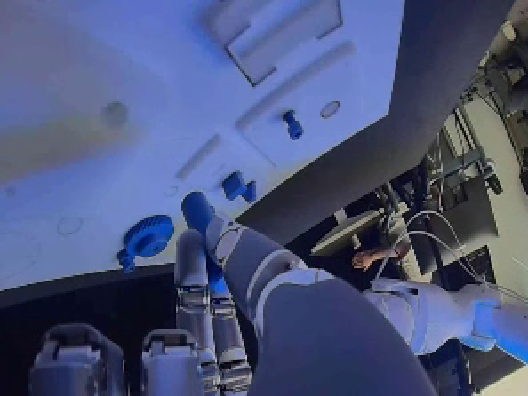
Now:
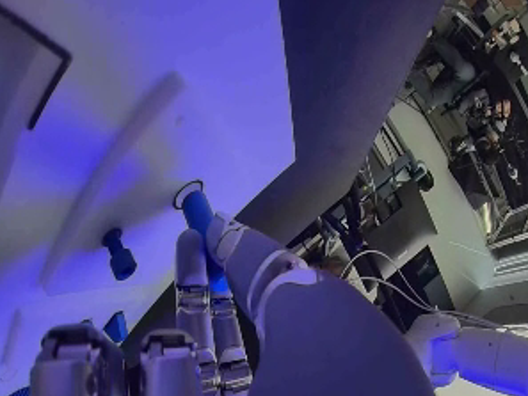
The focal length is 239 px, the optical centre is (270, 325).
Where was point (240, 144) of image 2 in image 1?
[363, 92]
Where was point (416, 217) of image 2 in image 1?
[480, 215]
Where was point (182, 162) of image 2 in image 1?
[336, 89]
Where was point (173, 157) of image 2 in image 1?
[334, 84]
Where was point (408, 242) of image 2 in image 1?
[468, 236]
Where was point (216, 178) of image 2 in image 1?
[344, 108]
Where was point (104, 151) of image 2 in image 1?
[310, 65]
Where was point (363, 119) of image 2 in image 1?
[439, 100]
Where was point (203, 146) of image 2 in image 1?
[347, 84]
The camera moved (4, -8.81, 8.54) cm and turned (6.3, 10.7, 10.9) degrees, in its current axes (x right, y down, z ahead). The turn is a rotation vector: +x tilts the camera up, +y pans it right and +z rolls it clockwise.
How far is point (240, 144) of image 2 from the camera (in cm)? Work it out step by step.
Same point in image 1: (363, 92)
Lens distortion: too large to triangulate
Depth by eye ≈ 14.0 cm
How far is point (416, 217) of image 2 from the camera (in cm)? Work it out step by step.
Same point in image 1: (480, 215)
Lens distortion: too large to triangulate
Depth by eye ≈ 118.4 cm
